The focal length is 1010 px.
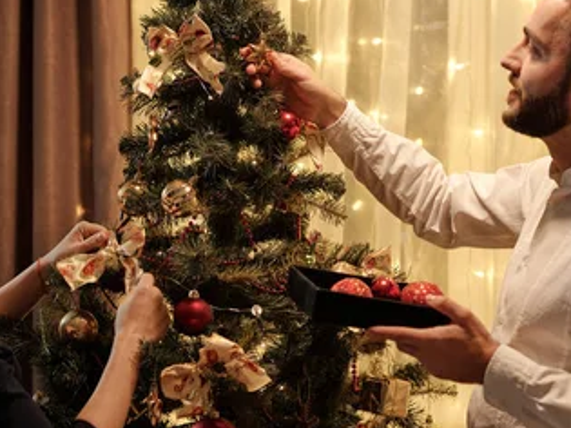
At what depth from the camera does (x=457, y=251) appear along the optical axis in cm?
263

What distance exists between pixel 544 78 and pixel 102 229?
0.92 m

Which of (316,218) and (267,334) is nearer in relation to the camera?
(267,334)

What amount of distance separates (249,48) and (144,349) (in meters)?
0.58

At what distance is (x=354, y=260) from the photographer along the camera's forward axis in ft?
6.53

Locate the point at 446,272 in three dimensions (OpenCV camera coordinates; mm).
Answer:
(427, 156, 2669)

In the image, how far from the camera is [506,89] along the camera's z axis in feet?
8.49

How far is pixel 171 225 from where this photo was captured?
1.89 meters

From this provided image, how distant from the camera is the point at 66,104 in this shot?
264 cm

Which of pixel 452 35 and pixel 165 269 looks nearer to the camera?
pixel 165 269

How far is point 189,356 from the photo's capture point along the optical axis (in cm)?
180

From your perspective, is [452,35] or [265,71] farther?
[452,35]

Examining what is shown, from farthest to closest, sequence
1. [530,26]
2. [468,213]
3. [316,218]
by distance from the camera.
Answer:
[316,218] > [468,213] > [530,26]

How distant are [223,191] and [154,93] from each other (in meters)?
0.24

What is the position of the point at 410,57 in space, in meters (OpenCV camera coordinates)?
(0.33, -0.42, 2.66)

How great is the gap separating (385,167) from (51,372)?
81 cm

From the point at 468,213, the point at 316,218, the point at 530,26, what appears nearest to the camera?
the point at 530,26

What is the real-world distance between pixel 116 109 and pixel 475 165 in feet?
3.12

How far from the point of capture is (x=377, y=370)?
2.03 meters

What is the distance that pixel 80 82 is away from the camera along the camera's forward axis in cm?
270

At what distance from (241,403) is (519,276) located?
22.1 inches

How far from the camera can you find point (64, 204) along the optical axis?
2.66 meters

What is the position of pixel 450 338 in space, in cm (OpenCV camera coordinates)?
(27, 21, 168)
